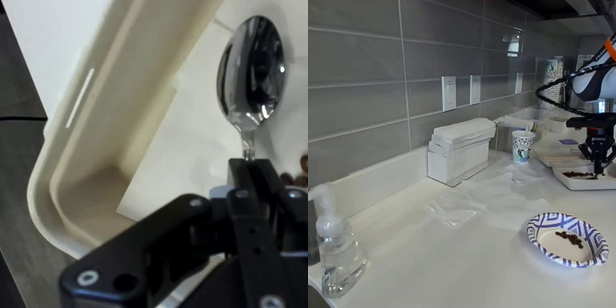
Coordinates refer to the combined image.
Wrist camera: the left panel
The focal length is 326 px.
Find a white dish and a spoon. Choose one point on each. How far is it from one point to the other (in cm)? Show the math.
White dish: at (125, 90), depth ≈ 17.7 cm
Spoon: at (251, 72), depth ≈ 15.9 cm
Gap across the image ≈ 6.5 cm
Depth gap = 17.7 − 15.9 = 1.8 cm
Total distance = √(gap across the image² + depth gap²) = √(6.5² + 1.8²) = 6.7 cm
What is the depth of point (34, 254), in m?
1.49
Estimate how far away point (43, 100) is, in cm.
22.5
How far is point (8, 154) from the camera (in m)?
1.39
